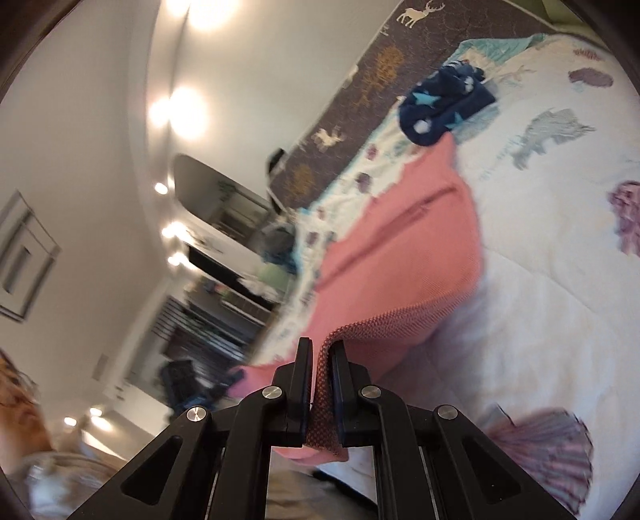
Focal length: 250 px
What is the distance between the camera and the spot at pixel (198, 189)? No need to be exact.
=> 326 centimeters.
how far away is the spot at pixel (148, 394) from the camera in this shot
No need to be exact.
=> 363 centimeters.
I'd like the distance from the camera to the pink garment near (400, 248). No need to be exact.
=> 31 centimeters.
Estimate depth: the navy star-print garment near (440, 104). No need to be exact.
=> 33 centimeters.
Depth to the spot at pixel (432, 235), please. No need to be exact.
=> 25 centimeters.
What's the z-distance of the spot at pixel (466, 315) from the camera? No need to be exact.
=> 16 centimeters.
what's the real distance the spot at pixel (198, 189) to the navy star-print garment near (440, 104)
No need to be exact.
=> 378 centimeters.
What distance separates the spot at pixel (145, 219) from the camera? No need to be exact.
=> 275 centimeters.
